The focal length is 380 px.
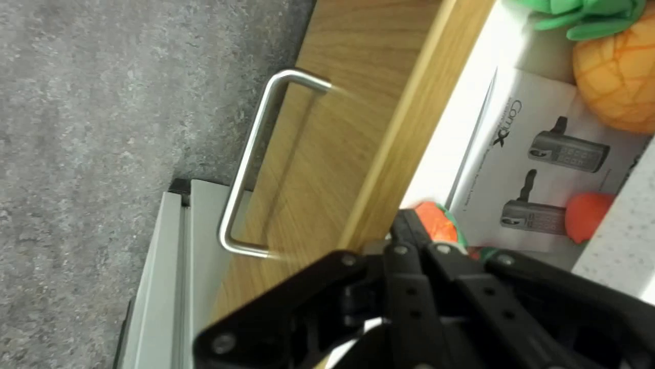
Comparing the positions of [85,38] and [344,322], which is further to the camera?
[85,38]

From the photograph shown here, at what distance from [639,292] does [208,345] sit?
176 millimetres

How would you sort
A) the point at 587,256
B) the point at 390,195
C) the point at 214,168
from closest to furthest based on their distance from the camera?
the point at 390,195
the point at 587,256
the point at 214,168

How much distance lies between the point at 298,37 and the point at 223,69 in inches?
7.79

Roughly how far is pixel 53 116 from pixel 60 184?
159mm

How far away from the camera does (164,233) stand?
694 mm

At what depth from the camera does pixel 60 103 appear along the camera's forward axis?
32.56 inches

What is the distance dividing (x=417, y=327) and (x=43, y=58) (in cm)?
98.5

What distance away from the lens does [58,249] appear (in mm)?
927

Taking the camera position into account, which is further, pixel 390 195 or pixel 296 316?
pixel 390 195

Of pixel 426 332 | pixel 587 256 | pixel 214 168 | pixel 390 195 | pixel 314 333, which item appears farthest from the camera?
pixel 214 168

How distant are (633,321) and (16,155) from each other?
1.07 m

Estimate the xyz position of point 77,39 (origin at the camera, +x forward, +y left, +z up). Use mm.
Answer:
(794, 532, 308)

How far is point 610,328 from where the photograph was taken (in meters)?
0.10

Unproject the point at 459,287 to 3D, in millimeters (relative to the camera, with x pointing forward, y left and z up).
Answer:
(101, -35, -28)

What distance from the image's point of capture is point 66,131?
2.787 ft

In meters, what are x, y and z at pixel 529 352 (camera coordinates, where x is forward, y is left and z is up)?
(0.075, -0.040, -0.033)

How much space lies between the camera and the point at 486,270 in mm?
120

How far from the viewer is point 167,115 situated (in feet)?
2.96

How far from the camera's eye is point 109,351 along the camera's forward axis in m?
1.07

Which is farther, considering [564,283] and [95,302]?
[95,302]

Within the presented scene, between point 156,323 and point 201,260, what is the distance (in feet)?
0.58

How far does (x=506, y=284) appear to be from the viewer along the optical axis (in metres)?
0.11
